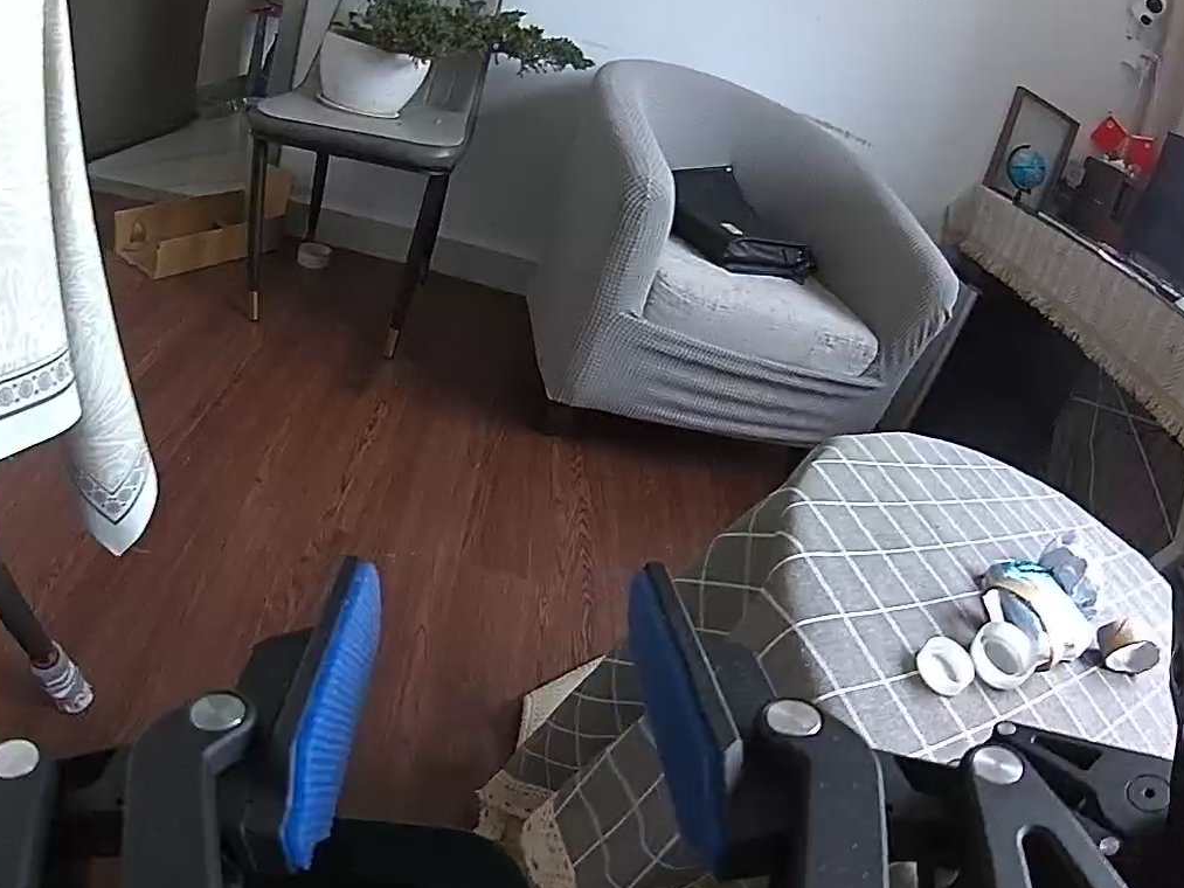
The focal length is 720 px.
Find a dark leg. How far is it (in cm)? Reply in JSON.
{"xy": [438, 182], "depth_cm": 127.1}
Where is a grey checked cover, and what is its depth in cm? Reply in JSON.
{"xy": [835, 578], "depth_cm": 33.0}
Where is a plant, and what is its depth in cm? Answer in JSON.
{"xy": [420, 25], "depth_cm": 114.0}
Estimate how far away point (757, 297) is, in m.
1.173
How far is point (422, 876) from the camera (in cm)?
43.7
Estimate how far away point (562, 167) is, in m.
1.637
